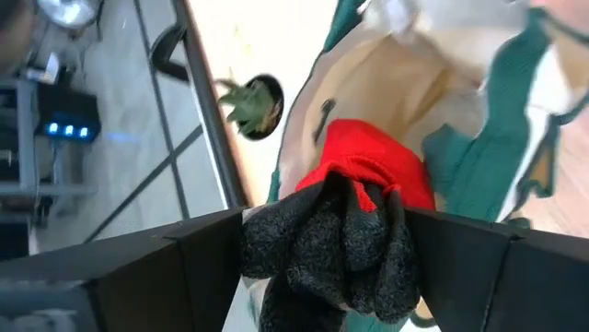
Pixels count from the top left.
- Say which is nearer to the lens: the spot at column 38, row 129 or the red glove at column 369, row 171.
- The red glove at column 369, row 171.
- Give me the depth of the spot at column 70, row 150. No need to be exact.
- 3.3 metres.
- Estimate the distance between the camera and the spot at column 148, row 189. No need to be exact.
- 2.3 metres.
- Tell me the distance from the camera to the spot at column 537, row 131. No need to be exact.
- 0.1 metres.
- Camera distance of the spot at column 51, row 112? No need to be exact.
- 2.7 metres.
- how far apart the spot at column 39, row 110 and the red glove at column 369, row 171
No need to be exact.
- 3.5 metres.
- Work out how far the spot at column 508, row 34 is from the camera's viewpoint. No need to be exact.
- 0.1 metres.
